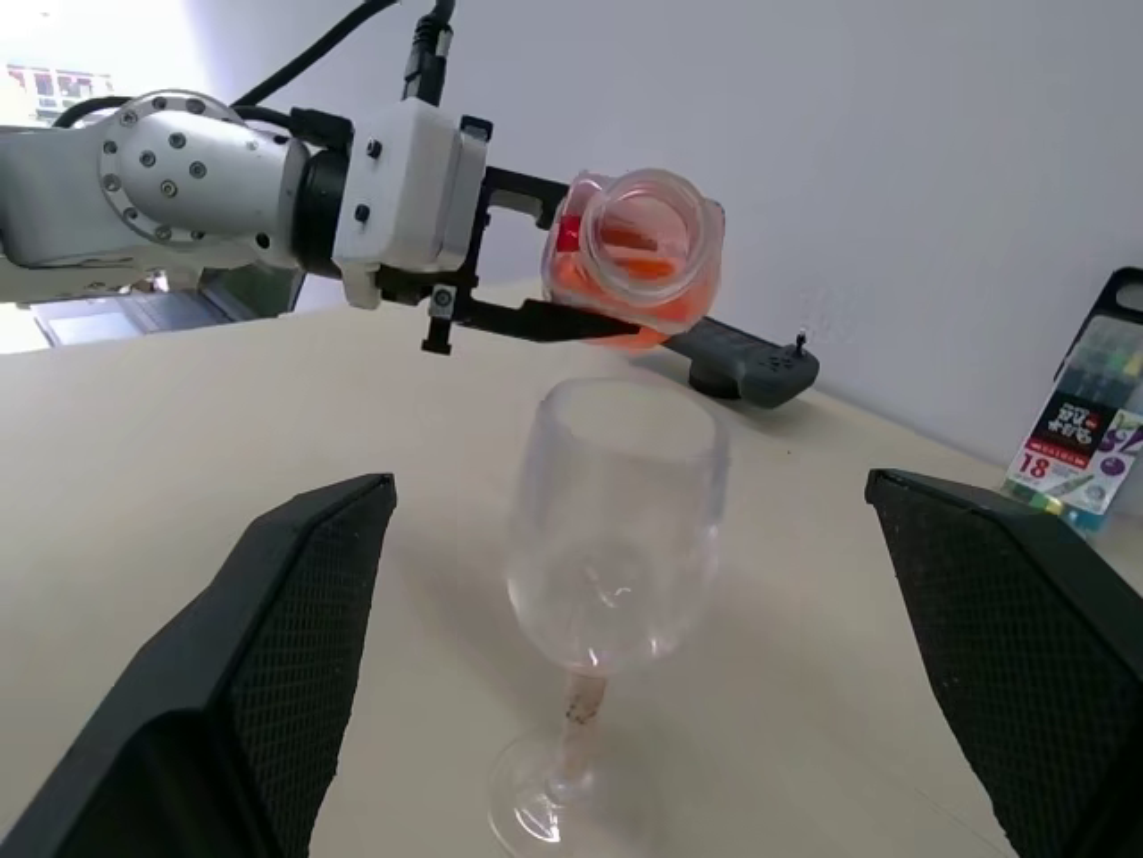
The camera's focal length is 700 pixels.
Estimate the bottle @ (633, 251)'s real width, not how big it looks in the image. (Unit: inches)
2.4
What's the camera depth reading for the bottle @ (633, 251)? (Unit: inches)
8.9
